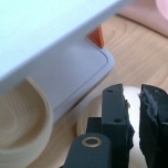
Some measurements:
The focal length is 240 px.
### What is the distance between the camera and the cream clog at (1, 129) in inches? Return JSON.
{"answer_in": 8.4}

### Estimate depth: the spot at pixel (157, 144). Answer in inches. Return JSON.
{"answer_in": 3.1}

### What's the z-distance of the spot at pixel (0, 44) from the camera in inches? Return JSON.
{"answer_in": 4.1}

